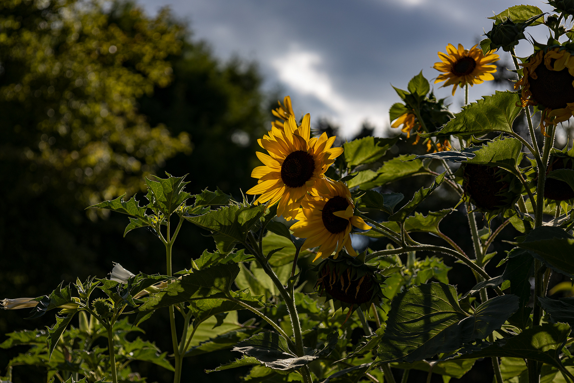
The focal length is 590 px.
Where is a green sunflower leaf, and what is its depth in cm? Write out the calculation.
Location: (437, 322)
Opposite edges: (383, 335), (516, 304)
Span in the image = √((516 − 383)² + (335 − 304)²) = 137 px
True span ≈ 17.2 cm
Distance from the camera = focal length × true span / span in the image = 590 × 17.2 / 137 = 74.1 cm
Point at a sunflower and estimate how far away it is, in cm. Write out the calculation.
Location: (293, 165)
Opposite edges: (270, 204), (310, 116)
Span in the image = √((310 − 270)² + (204 − 116)²) = 97 px
True span ≈ 14.2 cm
Distance from the camera = focal length × true span / span in the image = 590 × 14.2 / 97 = 86.4 cm
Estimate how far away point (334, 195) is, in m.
0.839
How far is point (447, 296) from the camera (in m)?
0.784
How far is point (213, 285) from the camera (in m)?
0.815
